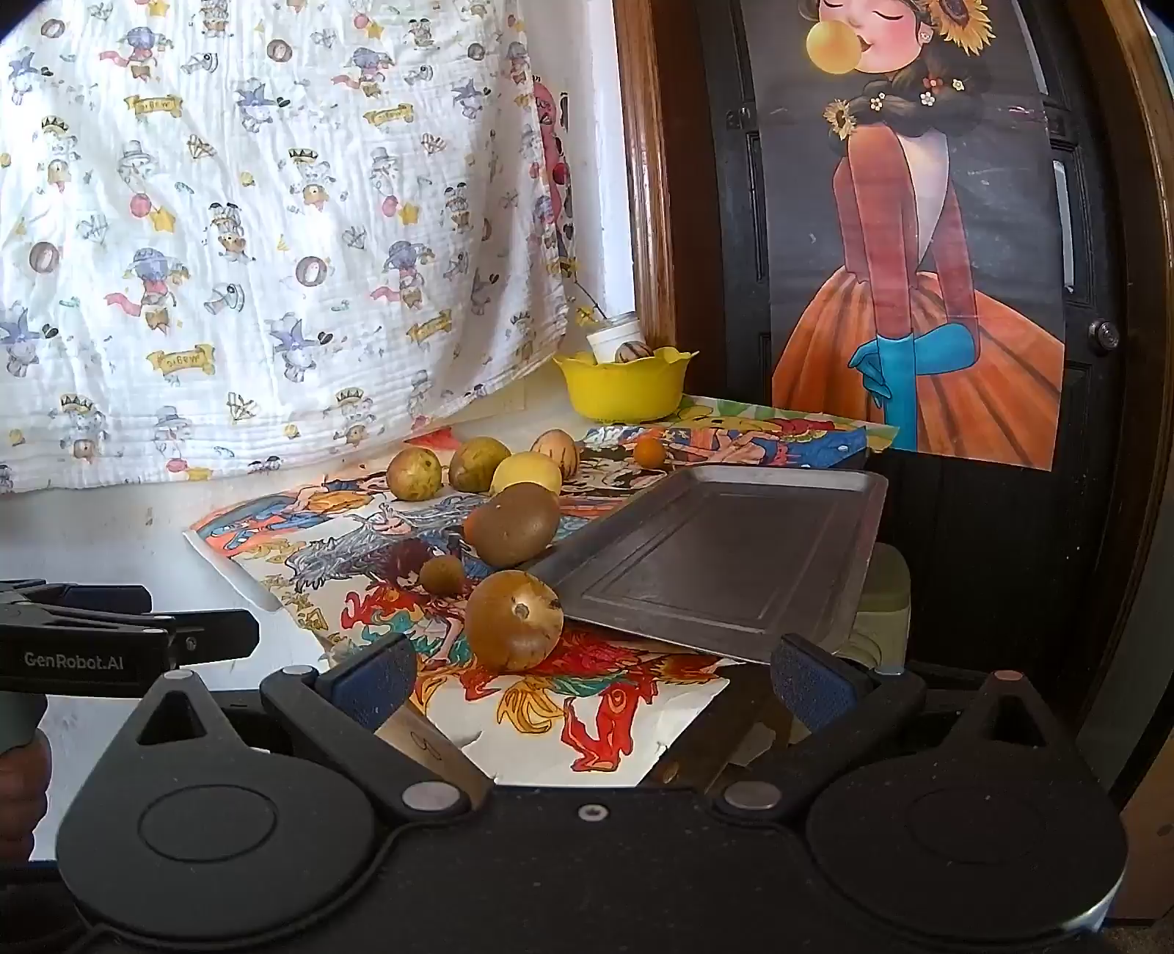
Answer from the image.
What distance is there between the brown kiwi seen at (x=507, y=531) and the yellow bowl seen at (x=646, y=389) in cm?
46.5 cm
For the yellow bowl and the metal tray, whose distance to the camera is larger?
The yellow bowl
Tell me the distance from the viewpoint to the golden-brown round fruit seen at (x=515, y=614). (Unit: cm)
25.0 cm
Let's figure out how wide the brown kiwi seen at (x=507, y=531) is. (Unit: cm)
6.4 cm
